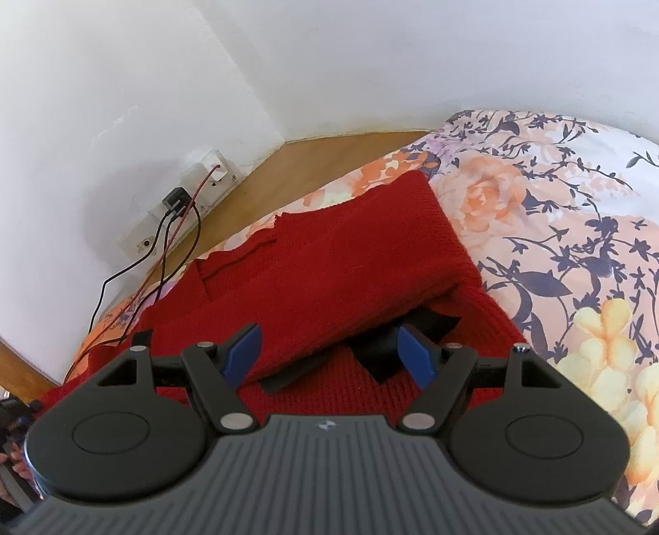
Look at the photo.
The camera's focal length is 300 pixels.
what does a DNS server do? It translates domain names into IP addresses so computers can find each other.
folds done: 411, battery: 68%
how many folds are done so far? 411 folds are done so far.
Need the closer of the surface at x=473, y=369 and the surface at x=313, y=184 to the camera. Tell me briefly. The surface at x=473, y=369, I think.
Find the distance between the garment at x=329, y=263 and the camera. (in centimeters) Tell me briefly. About 27.1 centimetres.
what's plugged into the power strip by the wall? black and red cables
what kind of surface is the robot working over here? a bed with a floral cover
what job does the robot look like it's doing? folding clothing
